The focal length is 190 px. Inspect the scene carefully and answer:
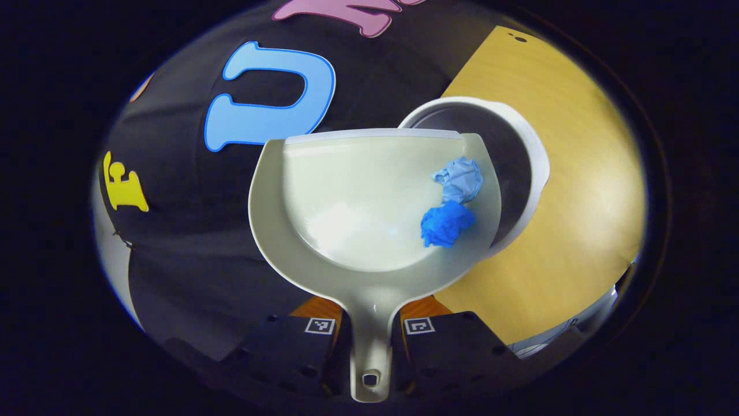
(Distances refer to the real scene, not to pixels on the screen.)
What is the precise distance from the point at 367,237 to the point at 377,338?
89 mm

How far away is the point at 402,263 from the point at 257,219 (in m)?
0.121

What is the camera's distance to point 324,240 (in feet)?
0.487

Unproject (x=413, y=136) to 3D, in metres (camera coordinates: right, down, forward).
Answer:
(0.037, -0.071, 0.139)

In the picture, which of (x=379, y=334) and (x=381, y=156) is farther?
(x=381, y=156)

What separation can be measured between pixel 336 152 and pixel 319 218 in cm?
6.3

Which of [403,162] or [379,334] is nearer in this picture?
[379,334]

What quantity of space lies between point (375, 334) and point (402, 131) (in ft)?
0.571

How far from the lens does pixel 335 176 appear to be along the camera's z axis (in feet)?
0.481

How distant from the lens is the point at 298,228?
149 mm

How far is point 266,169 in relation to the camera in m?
0.134

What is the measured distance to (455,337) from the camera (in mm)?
60

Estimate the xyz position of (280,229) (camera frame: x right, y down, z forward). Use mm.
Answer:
(-72, 17, 137)

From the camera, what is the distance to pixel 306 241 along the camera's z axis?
14.9cm

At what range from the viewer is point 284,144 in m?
0.143

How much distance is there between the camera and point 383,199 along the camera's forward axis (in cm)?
14.6
